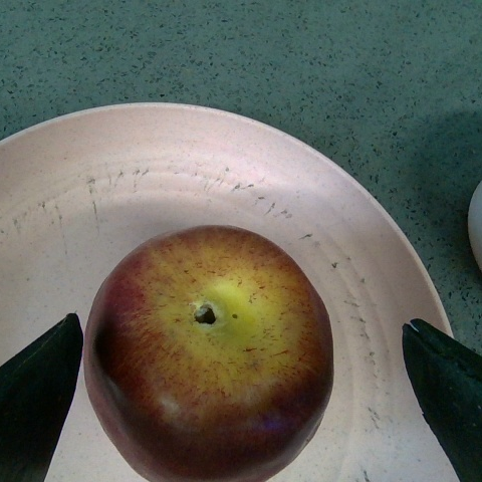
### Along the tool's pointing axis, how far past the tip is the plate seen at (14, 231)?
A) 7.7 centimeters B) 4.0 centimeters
A) 7.7 centimeters

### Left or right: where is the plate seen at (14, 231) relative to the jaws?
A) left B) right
A) left

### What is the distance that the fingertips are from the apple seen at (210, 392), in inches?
0.7 inches.

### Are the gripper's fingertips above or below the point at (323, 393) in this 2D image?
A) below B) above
B) above

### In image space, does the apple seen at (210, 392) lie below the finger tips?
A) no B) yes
B) yes

